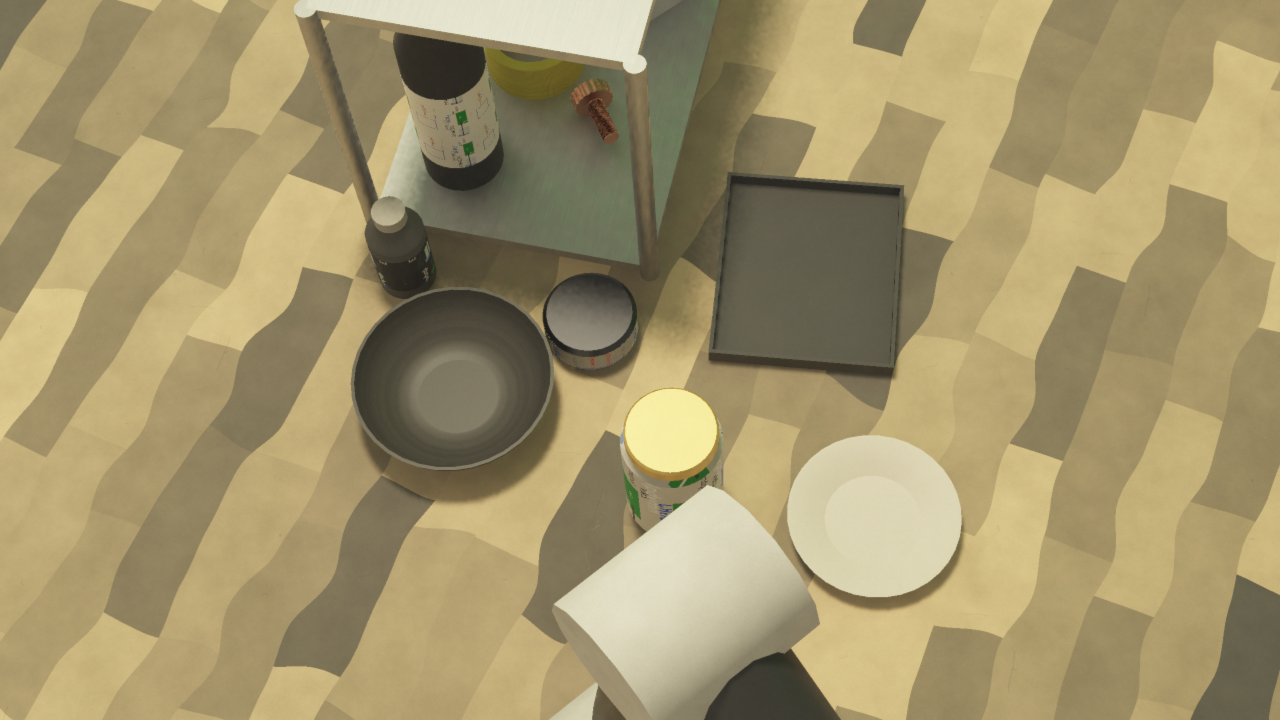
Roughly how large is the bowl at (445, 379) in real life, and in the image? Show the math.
Physical size: about 17.8 cm
Opposite edges: (351, 379), (553, 379)
Size in the image = 553 - 351 = 202 px
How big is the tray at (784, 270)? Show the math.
Physical size: about 16.6 cm
Opposite edges: (718, 265), (898, 280)
Size in the image = sqrt((898 - 718)^2 + (280 - 265)^2) = 181 px
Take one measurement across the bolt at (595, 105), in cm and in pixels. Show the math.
Physical size: about 6.4 cm
Opposite edges: (584, 82), (613, 141)
Size in the image = sqrt((613 - 584)^2 + (141 - 82)^2) = 66 px
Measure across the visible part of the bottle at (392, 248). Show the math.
Physical size: about 5.3 cm
Opposite edges: (371, 256), (427, 237)
Size in the image = sqrt((427 - 371)^2 + (256 - 237)^2) = 59 px
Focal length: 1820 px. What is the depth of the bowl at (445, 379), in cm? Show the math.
Distance = focal length * physical size / size in the image = 1820 * 17.8 / 202 = 160.4 cm
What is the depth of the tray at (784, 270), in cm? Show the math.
Distance = focal length * physical size / size in the image = 1820 * 16.6 / 181 = 166.9 cm
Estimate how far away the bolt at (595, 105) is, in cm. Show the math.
Distance = focal length * physical size / size in the image = 1820 * 6.4 / 66 = 176.5 cm
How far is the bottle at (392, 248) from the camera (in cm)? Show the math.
Distance = focal length * physical size / size in the image = 1820 * 5.3 / 59 = 163.5 cm
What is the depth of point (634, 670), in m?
0.927
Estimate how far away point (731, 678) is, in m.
0.952
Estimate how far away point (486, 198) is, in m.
1.714
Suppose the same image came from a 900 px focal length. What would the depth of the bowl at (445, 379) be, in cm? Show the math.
Distance = focal length * physical size / size in the image = 900 * 17.8 / 202 = 79.3 cm
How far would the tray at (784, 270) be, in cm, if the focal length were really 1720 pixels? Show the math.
Distance = focal length * physical size / size in the image = 1720 * 16.6 / 181 = 157.7 cm
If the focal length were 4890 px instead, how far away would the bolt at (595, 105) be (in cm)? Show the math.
Distance = focal length * physical size / size in the image = 4890 * 6.4 / 66 = 474.2 cm
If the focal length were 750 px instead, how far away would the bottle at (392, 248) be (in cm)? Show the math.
Distance = focal length * physical size / size in the image = 750 * 5.3 / 59 = 67.4 cm
